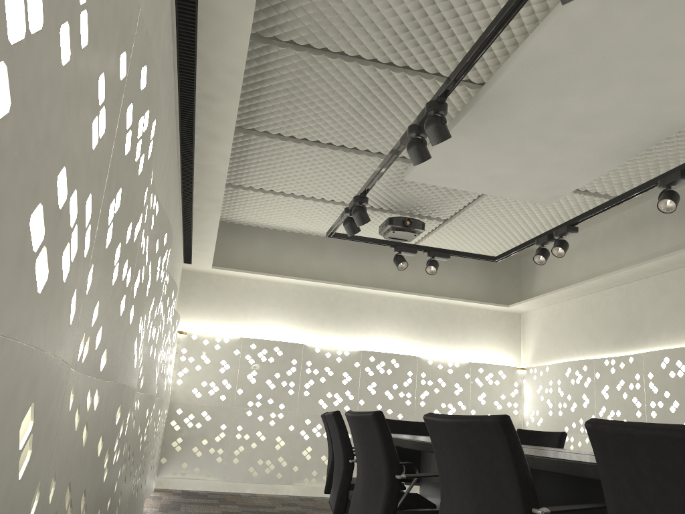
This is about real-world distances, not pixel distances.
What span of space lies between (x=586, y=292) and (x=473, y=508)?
434 cm

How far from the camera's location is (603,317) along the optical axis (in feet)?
17.3

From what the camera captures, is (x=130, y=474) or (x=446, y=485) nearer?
(x=446, y=485)

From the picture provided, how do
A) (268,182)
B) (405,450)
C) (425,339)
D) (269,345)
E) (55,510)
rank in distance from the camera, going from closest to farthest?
(55,510), (405,450), (268,182), (269,345), (425,339)

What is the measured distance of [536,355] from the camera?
6236mm

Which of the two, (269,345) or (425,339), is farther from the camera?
(425,339)

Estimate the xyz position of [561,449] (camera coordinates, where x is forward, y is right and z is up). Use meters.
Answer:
(3.15, 1.16, -1.02)

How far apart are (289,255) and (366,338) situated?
3.83ft

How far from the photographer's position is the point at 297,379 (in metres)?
5.72

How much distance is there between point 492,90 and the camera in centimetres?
260

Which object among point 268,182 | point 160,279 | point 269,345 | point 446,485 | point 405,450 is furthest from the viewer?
point 269,345

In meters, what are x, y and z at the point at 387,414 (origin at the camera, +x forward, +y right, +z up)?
(5.88, 0.45, -1.56)

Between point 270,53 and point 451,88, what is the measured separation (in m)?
1.08

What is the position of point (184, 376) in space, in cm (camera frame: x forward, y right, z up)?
(547, -145, -110)

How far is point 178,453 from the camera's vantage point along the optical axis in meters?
5.31

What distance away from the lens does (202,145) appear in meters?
3.06

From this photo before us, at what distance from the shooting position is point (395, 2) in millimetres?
2596

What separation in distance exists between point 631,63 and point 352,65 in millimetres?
1343

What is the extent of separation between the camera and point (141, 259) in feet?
5.51

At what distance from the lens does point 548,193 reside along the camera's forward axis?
11.9ft

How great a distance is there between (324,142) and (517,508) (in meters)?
2.94

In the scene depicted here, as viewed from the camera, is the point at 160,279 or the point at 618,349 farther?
the point at 618,349

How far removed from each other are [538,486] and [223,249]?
4392mm
